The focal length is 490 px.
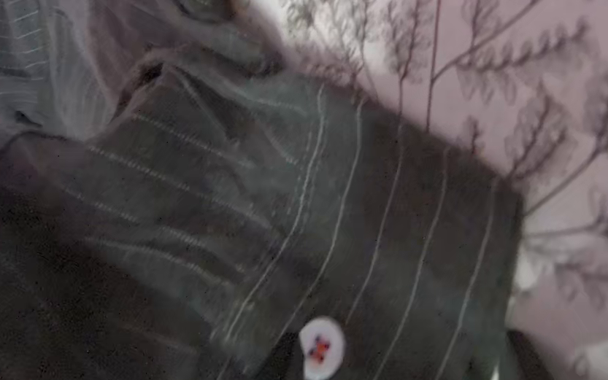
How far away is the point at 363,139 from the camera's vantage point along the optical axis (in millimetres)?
103

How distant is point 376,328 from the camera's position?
0.339 ft

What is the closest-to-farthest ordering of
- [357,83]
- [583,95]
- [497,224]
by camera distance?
[583,95], [497,224], [357,83]

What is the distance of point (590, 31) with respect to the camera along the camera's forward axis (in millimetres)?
60

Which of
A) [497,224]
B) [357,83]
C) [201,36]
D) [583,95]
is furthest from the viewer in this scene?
[201,36]

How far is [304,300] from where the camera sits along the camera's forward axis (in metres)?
0.11

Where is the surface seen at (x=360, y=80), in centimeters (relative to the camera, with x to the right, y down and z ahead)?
(1.3, -2.3, 10.8)

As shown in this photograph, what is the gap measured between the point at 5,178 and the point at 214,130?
5.3cm

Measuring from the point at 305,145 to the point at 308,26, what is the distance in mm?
27

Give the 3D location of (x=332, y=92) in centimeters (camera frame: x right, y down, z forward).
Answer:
(0.7, -2.1, 11.0)

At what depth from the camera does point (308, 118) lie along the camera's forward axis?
114mm

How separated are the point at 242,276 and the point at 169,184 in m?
0.03

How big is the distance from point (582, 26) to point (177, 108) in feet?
0.34

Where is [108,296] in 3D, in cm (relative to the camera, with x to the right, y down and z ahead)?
(-4.4, 2.2, 13.6)

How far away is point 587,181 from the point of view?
0.229 ft

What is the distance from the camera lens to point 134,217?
0.14 metres

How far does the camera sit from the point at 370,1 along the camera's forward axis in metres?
0.10

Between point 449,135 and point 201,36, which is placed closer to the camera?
point 449,135

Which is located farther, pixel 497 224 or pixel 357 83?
pixel 357 83

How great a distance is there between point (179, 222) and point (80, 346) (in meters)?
0.03

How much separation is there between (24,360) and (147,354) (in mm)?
24

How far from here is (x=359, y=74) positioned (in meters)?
0.11
